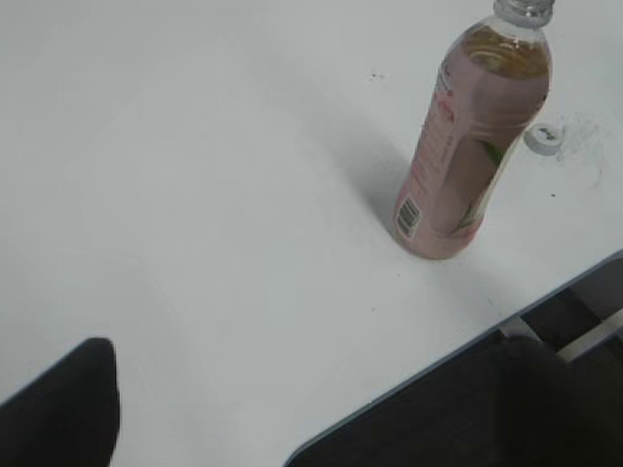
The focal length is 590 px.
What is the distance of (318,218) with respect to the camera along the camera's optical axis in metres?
0.472

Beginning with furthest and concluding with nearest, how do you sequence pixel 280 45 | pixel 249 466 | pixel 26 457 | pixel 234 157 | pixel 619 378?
pixel 619 378 > pixel 280 45 > pixel 234 157 > pixel 249 466 > pixel 26 457

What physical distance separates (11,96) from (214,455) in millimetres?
367

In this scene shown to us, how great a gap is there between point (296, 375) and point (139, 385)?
3.96 inches

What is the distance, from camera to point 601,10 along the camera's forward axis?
681mm

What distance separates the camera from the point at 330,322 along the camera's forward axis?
420 mm

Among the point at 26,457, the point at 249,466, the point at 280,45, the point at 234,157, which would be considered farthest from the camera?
the point at 280,45

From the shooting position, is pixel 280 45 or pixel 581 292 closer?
pixel 280 45

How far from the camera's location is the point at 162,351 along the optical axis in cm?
39.6

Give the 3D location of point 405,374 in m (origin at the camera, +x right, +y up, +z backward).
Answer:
(0.062, -0.093, -0.402)

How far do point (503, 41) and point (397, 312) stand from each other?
0.650ft

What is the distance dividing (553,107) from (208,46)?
1.115ft

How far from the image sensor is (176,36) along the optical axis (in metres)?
0.589

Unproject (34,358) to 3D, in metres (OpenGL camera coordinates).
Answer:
(-0.179, -0.081, -0.386)

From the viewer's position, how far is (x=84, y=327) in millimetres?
401

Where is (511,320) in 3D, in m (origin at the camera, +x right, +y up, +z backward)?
(0.144, -0.062, -0.441)

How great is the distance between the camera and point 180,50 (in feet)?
1.898

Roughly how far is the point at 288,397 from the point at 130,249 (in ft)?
0.527

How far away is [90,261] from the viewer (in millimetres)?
431

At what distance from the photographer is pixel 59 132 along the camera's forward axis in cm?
50.1

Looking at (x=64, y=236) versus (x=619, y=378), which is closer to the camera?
(x=64, y=236)

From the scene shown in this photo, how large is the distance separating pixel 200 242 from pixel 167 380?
108 mm

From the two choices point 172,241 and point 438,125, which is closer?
point 438,125
